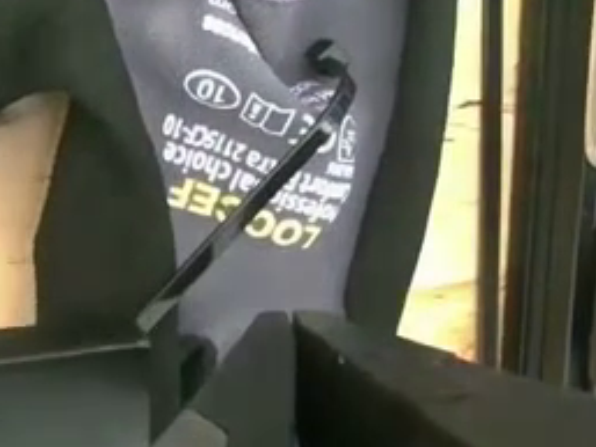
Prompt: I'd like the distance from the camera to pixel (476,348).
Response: Looks like 19 centimetres.

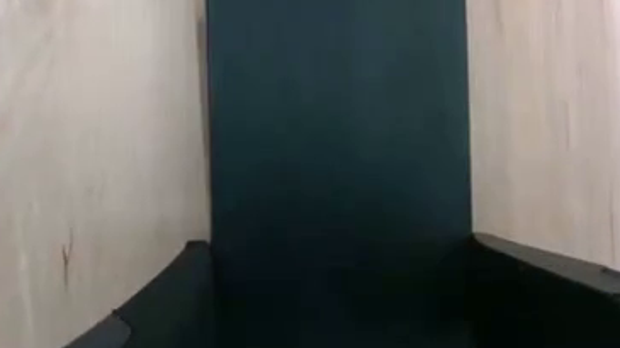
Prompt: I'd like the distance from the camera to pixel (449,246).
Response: Looks like 10 centimetres.

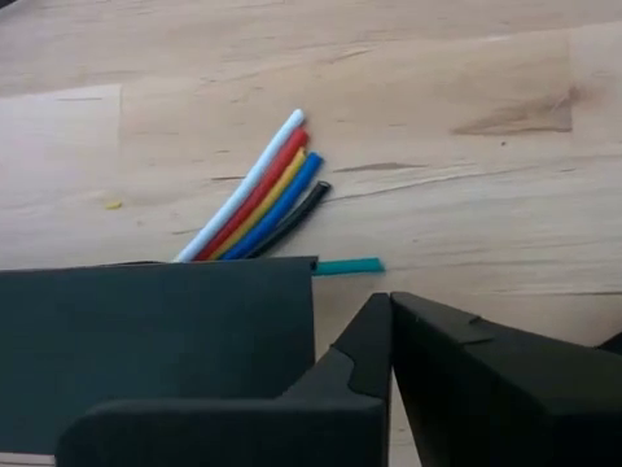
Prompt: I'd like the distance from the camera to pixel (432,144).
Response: Looks like 14 centimetres.

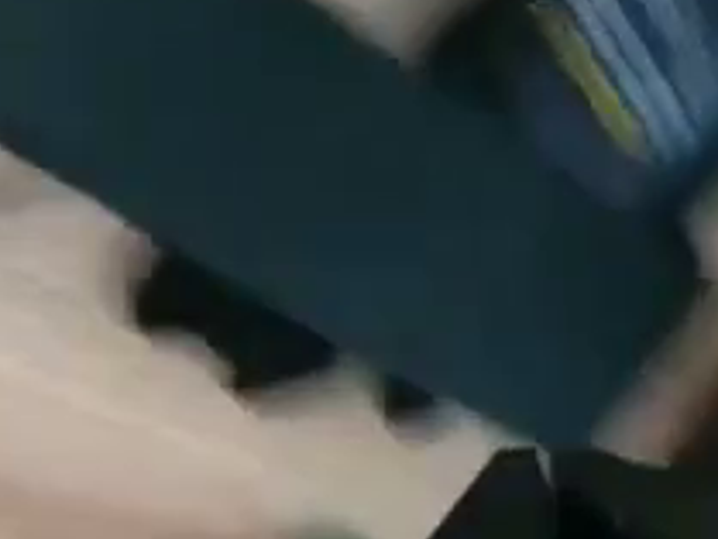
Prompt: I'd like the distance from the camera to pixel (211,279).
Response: Looks like 24 centimetres.

